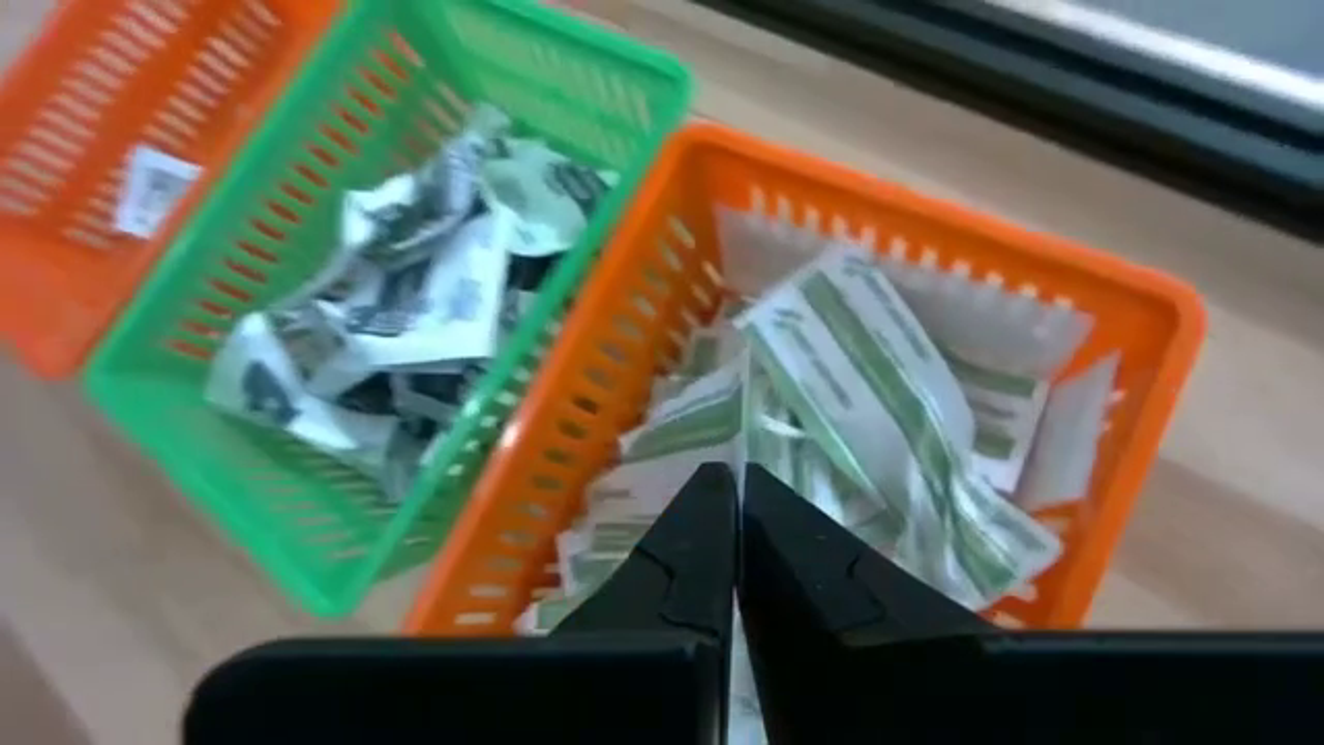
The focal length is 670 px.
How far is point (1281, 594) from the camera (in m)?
0.150
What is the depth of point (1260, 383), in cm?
16.1
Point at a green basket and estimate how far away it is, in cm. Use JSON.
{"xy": [590, 92], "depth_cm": 18.6}
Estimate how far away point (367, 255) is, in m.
0.186
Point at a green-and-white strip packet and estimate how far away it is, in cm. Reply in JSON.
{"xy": [849, 354], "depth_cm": 15.0}
